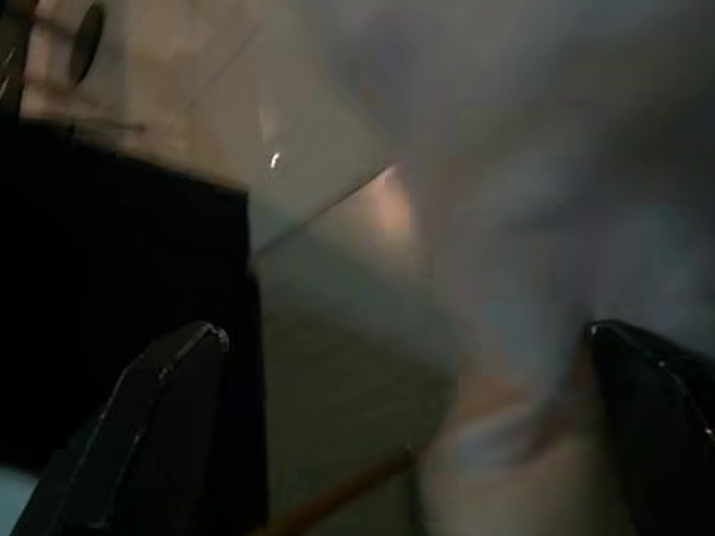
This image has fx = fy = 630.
[request] The surface at (x=372, y=449): less than 50 inches from camera?
[reply] yep
[request] The surface at (x=185, y=367) and the surface at (x=38, y=521): which of them is farther from the lens?
[reply] the surface at (x=185, y=367)
[request] How far away does the surface at (x=66, y=469) sit from the point where this was shot?
[reply] approx. 2.8 inches
[request] Which is the more faraway one, the surface at (x=630, y=342) or the surface at (x=54, y=512)?
[reply] the surface at (x=630, y=342)
[request] Where along the depth axis is the surface at (x=170, y=402), counting from the camera?
[reply] approx. 3.3 inches
